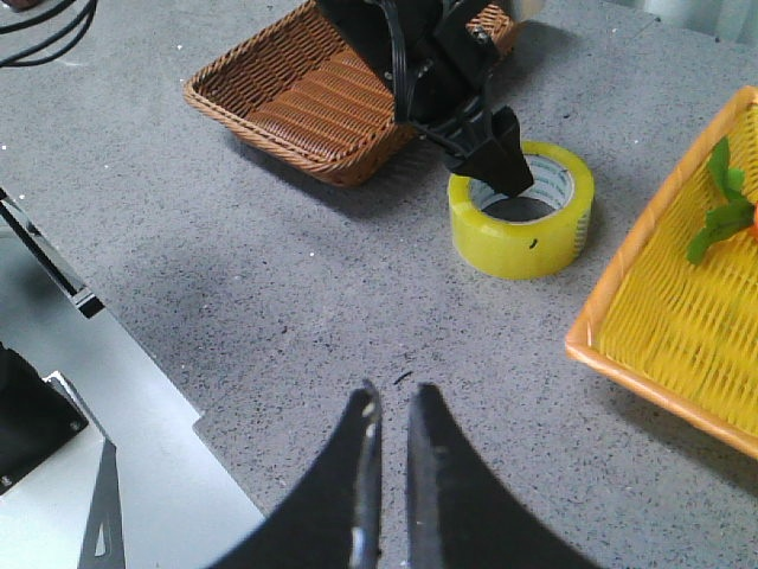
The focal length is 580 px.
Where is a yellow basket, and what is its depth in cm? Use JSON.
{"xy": [667, 325], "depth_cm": 39.5}
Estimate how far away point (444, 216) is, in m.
0.515
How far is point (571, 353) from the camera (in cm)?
33.9
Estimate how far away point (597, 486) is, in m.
0.352
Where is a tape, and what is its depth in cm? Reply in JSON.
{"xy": [533, 245], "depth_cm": 43.1}
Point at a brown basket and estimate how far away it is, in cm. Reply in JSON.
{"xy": [293, 91], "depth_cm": 66.7}
